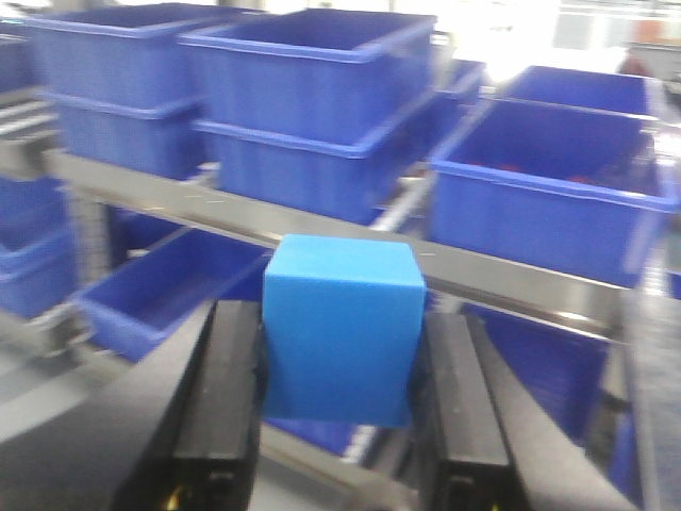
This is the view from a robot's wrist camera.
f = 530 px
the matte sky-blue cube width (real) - 3.2 cm.
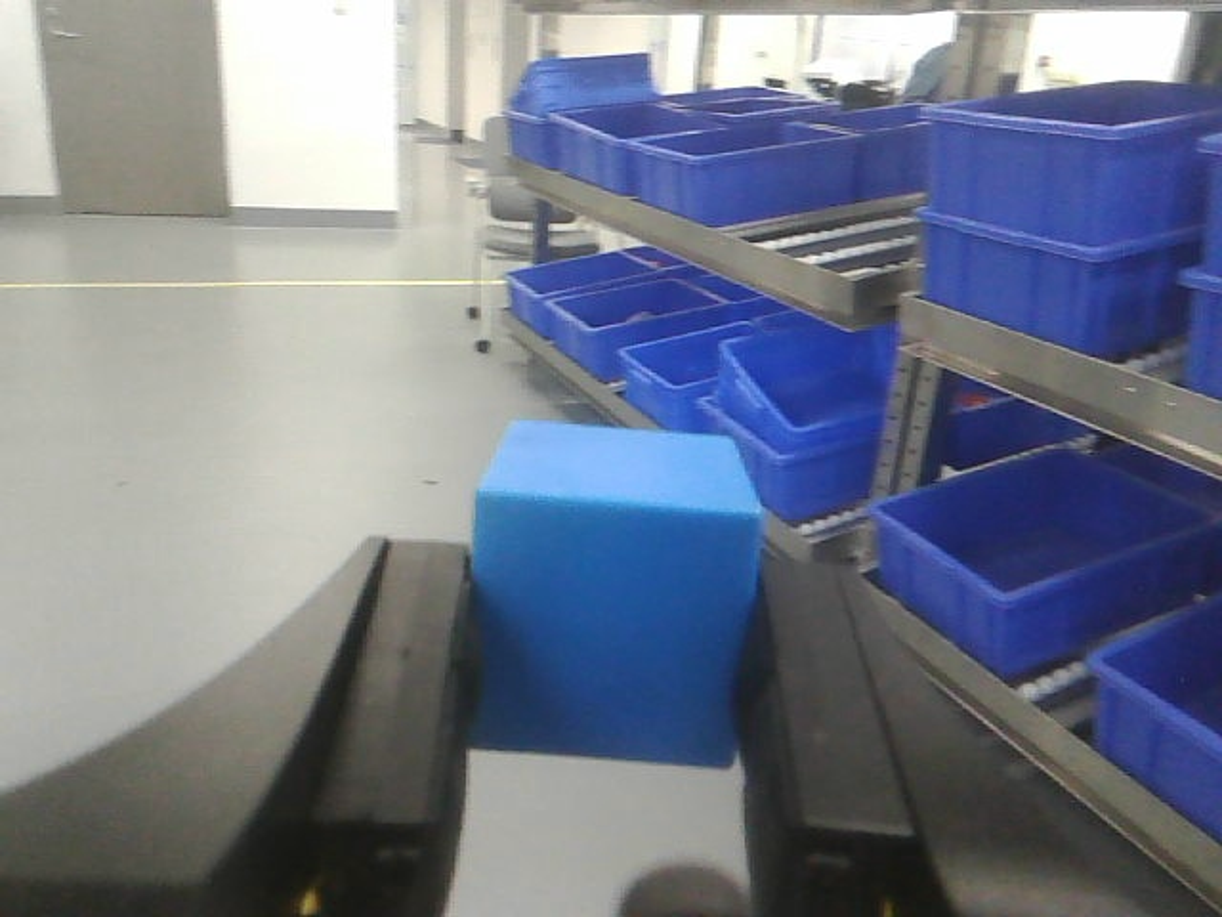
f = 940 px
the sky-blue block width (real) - 3.1 cm.
